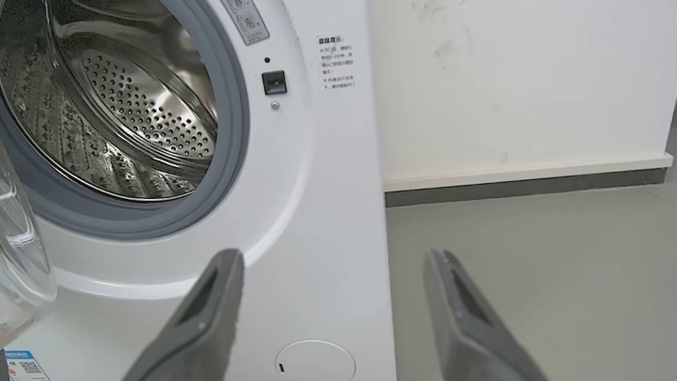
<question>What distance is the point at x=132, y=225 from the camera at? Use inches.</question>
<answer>The depth is 21.8 inches.</answer>
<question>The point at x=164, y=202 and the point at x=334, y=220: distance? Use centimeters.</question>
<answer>The distance is about 23.1 centimeters.</answer>
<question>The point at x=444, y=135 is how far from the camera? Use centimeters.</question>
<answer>108.6 centimeters or so.</answer>
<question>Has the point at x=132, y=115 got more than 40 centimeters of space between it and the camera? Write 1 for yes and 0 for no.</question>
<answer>1</answer>
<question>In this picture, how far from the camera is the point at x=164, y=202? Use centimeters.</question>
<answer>Around 58.7 centimeters.</answer>
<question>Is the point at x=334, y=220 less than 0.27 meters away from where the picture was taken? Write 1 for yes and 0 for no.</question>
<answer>0</answer>
